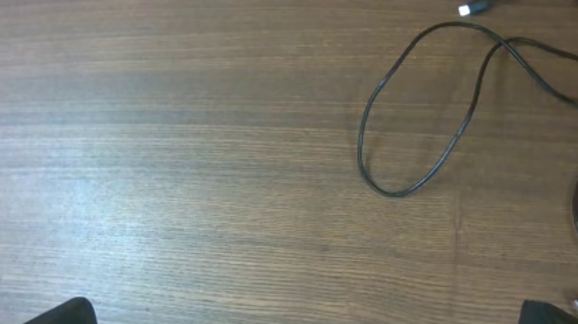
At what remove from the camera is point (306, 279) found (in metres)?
0.340

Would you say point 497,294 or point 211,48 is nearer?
point 497,294

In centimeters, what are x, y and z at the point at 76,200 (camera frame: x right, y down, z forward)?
(-18.7, 3.4, 40.1)

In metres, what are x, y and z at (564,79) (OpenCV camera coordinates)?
(0.222, -0.066, 0.342)

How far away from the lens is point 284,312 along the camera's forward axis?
33.6 centimetres

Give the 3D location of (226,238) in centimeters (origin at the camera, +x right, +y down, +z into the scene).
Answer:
(-5.0, 6.2, 36.2)

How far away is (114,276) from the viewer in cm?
37.3

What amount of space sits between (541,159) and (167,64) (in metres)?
0.334

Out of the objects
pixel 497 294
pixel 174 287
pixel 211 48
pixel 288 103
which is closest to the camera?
pixel 497 294

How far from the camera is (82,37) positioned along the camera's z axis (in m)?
0.454

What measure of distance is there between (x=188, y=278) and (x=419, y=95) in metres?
0.241

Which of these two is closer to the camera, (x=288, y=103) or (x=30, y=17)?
(x=288, y=103)

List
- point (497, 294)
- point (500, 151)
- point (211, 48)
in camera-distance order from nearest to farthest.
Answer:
1. point (497, 294)
2. point (500, 151)
3. point (211, 48)

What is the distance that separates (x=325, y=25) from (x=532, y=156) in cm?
20.8

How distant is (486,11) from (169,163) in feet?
1.004

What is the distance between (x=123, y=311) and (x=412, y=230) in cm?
23.8

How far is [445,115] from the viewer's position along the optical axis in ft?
1.163

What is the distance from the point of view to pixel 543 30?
358 mm

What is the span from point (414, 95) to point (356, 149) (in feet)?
0.221

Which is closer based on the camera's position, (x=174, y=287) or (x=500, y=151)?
(x=500, y=151)

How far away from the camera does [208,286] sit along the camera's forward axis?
0.354m

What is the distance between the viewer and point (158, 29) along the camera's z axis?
438mm

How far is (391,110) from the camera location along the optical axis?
0.365 meters
